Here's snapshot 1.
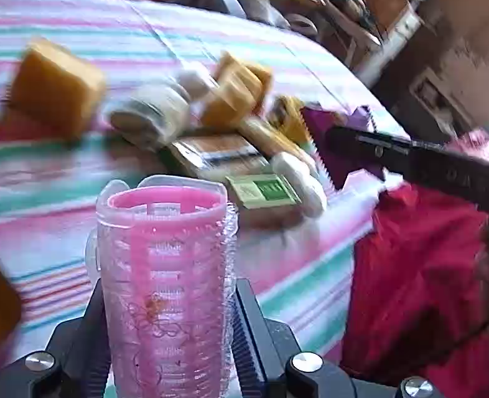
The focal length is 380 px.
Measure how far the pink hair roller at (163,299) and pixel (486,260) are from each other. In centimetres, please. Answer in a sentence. It comes to 20.2 centimetres.
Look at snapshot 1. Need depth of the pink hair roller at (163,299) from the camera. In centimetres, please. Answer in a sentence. Its depth is about 8.5 centimetres.
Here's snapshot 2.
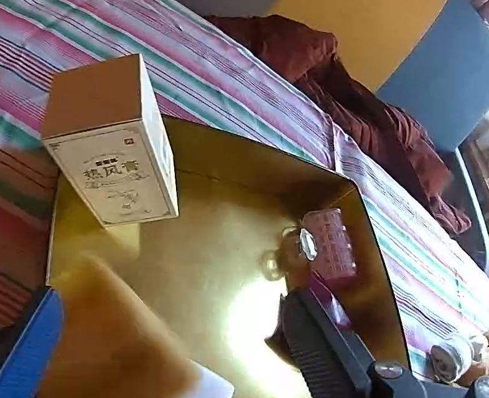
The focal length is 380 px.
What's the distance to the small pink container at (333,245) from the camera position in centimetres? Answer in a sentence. That's 32.6 centimetres.
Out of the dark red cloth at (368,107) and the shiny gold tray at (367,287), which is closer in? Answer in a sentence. The nearer one is the shiny gold tray.
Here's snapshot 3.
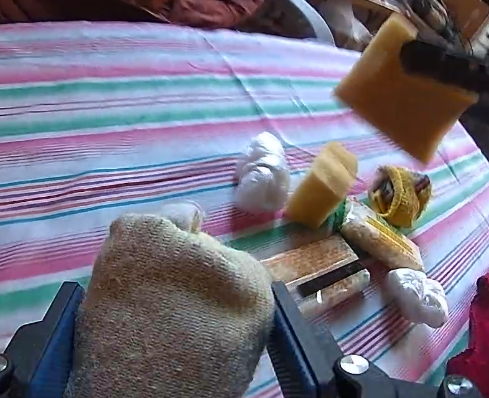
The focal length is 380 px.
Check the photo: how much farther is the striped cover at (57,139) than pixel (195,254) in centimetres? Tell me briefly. Estimated 16.4 centimetres.
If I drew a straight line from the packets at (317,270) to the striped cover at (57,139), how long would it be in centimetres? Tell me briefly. Close to 21.7 centimetres.
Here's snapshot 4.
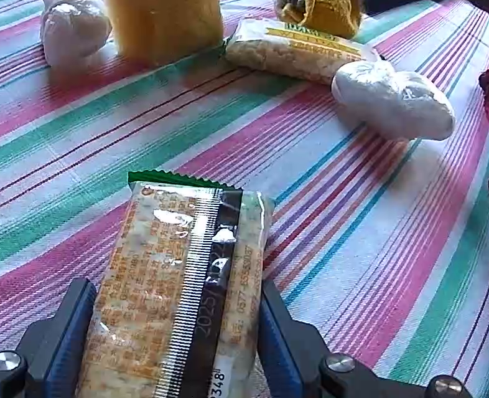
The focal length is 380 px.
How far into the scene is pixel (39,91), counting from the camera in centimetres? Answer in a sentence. I'd say 17.5 centimetres.
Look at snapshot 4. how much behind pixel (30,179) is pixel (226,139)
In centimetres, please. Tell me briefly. About 3.7 centimetres further away.
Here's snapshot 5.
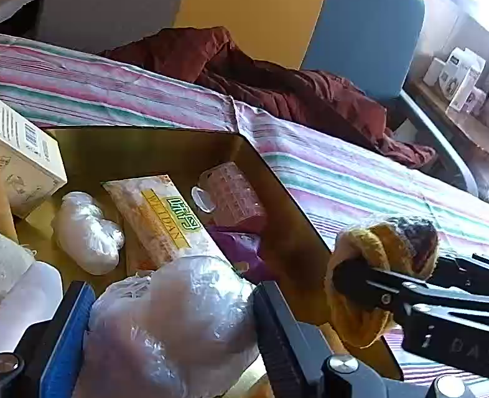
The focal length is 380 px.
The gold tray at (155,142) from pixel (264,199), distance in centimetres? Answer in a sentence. They're about 11.1 centimetres apart.
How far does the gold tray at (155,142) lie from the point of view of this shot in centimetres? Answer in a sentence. I'd estimate 33.7 centimetres.
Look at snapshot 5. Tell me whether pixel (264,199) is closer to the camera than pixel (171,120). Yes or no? yes
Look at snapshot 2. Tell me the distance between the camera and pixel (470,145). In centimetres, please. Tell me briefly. Close to 130.8 centimetres.
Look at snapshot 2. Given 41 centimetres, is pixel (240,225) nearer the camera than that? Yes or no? yes
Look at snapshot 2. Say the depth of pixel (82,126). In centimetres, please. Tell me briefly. Depth: 16.0 centimetres.
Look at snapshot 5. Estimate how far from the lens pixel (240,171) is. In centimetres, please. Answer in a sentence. I'd say 36.8 centimetres.
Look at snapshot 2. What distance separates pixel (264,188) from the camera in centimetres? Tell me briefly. Roughly 34.6 centimetres.
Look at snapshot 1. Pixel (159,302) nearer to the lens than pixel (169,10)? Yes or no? yes
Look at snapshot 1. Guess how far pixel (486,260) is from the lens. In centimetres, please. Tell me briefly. 19.8 centimetres or so.
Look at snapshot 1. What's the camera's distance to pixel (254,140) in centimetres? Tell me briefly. Looks like 40.0 centimetres.
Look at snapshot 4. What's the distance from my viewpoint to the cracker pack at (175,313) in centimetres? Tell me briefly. Roughly 10.0 centimetres.
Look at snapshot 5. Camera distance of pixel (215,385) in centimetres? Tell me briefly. Depth: 11.1 centimetres.
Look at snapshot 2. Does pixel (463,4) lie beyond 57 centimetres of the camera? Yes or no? yes
